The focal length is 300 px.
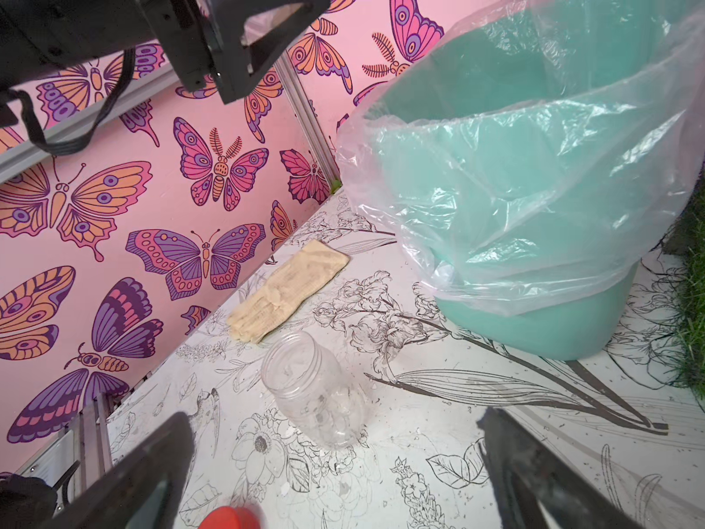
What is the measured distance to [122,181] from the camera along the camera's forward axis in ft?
1.771

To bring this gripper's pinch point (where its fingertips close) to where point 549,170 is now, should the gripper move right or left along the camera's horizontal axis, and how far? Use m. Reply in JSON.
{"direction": "right", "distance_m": 0.114}

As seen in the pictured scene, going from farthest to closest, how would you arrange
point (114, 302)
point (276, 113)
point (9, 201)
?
point (276, 113) → point (114, 302) → point (9, 201)

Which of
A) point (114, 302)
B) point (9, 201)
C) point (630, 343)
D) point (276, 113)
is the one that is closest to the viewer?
point (630, 343)

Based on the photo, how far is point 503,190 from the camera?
18.9 centimetres

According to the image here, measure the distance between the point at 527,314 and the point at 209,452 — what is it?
0.424 metres

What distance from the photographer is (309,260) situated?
61.1 centimetres

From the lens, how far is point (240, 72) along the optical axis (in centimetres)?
17.0

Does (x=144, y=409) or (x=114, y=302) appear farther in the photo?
(x=114, y=302)

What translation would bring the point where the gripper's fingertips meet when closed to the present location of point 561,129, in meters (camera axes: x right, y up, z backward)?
(0.113, 0.115, -0.064)

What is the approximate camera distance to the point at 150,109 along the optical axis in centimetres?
54.7

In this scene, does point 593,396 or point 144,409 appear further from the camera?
point 144,409

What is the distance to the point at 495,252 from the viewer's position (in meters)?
0.219

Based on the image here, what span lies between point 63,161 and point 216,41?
21.28 inches

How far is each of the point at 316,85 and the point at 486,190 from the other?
0.631m

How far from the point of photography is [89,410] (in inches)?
22.09

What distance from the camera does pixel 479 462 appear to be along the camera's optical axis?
0.940 ft

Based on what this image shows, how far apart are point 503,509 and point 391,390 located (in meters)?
0.286

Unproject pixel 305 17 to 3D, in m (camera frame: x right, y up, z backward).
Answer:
(-0.028, 0.137, -0.173)

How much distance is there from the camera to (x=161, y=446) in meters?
0.078

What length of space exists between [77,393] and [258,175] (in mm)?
567

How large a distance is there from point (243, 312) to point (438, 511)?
0.434 metres

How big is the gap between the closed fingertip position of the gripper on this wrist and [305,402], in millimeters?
201

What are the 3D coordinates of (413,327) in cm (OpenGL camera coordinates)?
(8.2, -8.0, -41.4)

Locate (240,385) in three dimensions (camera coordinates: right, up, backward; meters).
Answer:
(-0.178, -0.178, -0.463)

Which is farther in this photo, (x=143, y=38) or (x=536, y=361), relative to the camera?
(x=536, y=361)

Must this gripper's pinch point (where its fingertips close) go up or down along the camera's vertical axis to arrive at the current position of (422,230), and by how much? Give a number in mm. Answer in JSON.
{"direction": "up", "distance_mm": 72}
